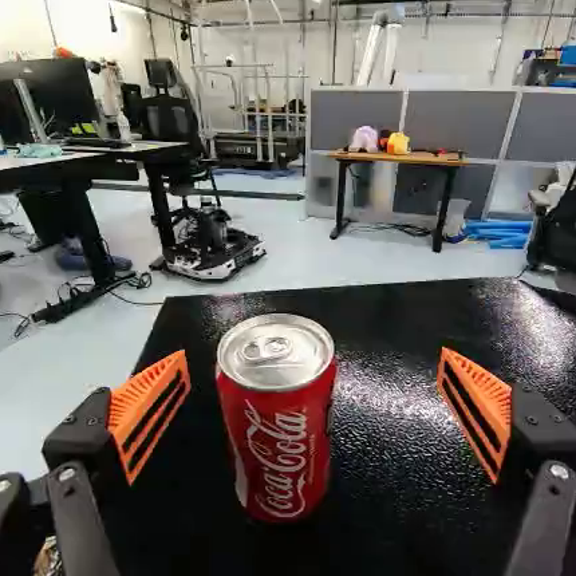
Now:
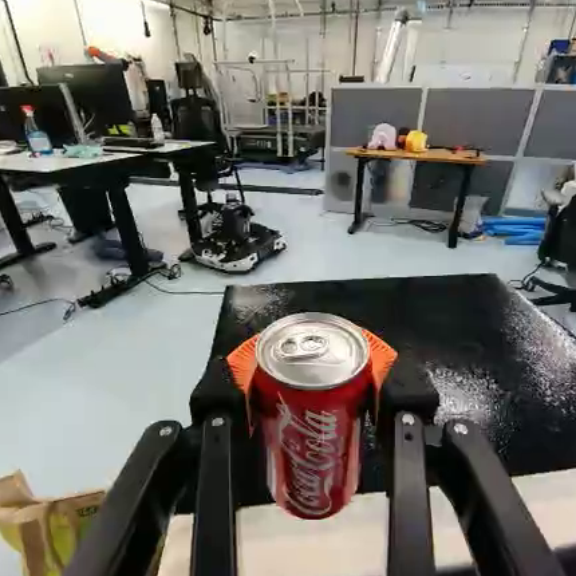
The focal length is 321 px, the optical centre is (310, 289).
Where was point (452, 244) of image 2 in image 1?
[436, 248]
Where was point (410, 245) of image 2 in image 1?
[394, 250]
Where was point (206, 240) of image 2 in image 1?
[180, 246]
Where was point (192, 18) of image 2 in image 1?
[169, 23]
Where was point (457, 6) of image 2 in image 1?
[434, 15]
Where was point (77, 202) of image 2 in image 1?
[40, 209]
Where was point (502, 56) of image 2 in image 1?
[478, 65]
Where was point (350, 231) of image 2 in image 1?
[332, 236]
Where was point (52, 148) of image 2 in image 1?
[6, 148]
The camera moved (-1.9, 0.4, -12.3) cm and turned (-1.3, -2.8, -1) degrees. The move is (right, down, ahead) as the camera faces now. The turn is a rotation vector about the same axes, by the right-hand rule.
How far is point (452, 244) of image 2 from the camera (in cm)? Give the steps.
Same point in image 1: (436, 248)
Lens distortion: small
With the camera's turn undone = (436, 248) rotated by (1.3, 2.8, 1) degrees = (456, 242)
Parallax in x = 456 - 452 = 4 px, too small to triangulate
Estimated depth: about 268.6 cm
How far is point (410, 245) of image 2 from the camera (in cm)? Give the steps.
Same point in image 1: (394, 250)
Lens distortion: small
With the camera's turn undone = (394, 250) rotated by (1.3, 2.8, 1) degrees = (412, 244)
Parallax in x = 412 - 410 = 2 px, too small to triangulate
Estimated depth: about 270.7 cm
